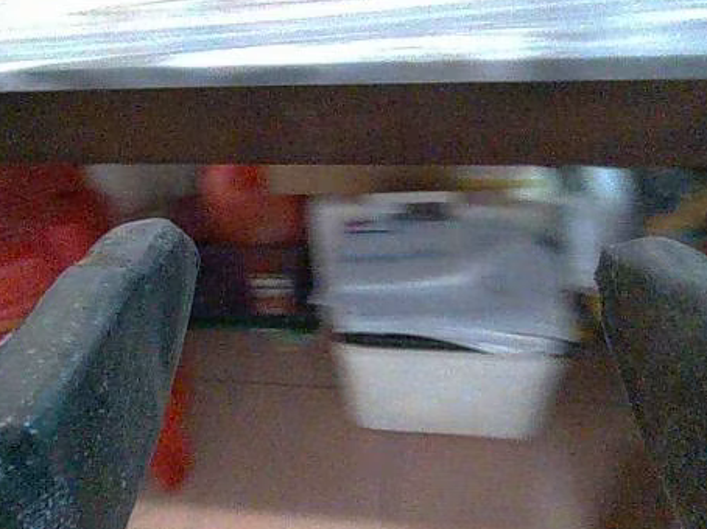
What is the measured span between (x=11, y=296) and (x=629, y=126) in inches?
24.64

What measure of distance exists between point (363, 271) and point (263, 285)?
0.28 m

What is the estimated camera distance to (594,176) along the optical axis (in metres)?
0.98

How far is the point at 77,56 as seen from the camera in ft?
1.29

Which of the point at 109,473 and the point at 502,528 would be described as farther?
the point at 502,528

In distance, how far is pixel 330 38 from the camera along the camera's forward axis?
0.39 meters

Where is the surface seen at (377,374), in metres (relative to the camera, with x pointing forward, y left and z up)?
(0.879, -0.032, -0.148)

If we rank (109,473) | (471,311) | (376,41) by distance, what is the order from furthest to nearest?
(471,311), (376,41), (109,473)

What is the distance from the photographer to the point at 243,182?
0.99 m

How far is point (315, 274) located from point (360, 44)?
2.322 ft

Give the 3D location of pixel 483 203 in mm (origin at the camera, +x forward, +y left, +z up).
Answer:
(952, -194, 93)

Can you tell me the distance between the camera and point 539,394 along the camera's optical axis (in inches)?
34.38

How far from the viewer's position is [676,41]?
0.35 meters

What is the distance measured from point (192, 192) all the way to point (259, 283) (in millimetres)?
199

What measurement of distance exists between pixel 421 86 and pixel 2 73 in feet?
0.88

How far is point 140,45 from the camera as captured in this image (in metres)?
0.40

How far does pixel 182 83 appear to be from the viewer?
38.3 cm

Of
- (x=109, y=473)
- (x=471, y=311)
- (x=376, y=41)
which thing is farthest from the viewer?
(x=471, y=311)

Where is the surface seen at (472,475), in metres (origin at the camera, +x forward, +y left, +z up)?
(0.911, -0.165, -0.293)

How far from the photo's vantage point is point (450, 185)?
0.96 metres

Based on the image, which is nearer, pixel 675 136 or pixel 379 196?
pixel 675 136

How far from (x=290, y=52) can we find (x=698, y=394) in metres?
0.34

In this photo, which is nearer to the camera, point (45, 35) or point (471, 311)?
point (45, 35)
